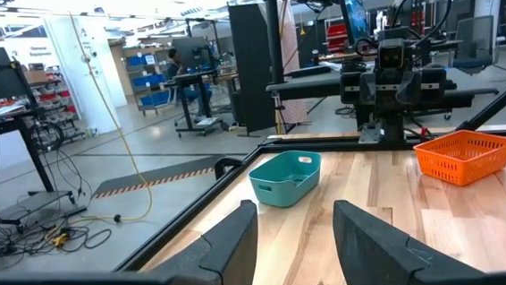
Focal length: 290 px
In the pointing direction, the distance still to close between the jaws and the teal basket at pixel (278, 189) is 0.38 m.
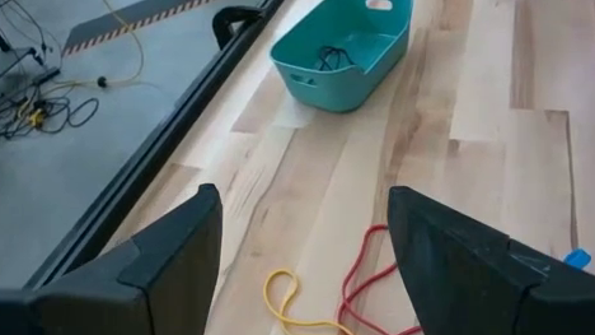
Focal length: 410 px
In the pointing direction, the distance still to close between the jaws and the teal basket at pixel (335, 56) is 0.39 m.
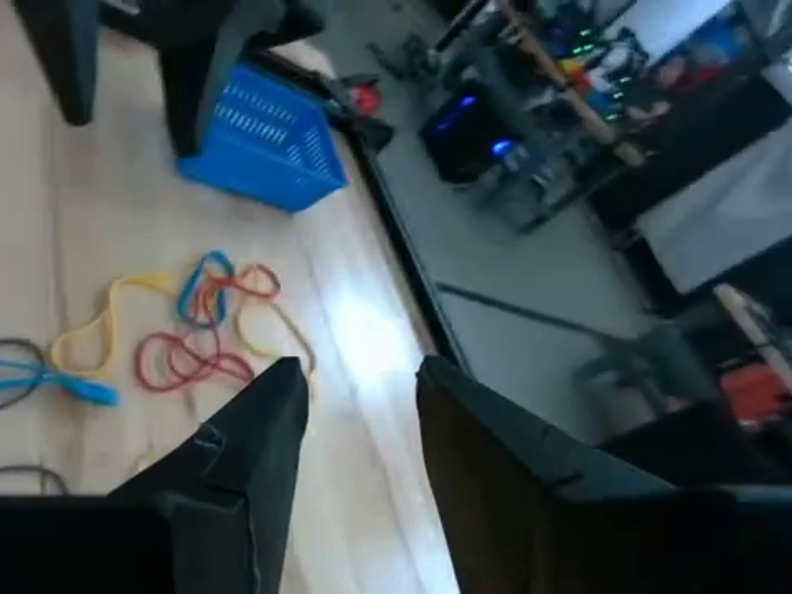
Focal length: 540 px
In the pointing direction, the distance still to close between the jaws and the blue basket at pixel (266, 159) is 0.34 m.
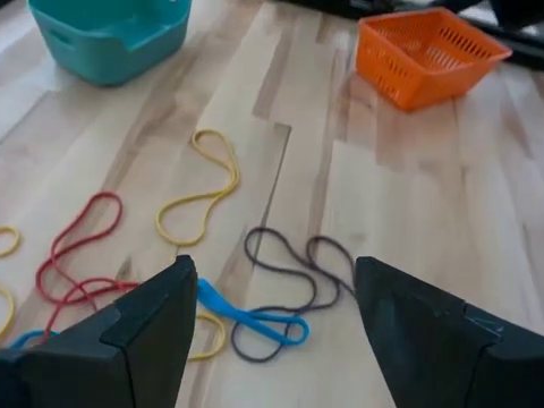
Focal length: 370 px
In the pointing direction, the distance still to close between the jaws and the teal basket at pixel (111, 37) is 0.25 m.
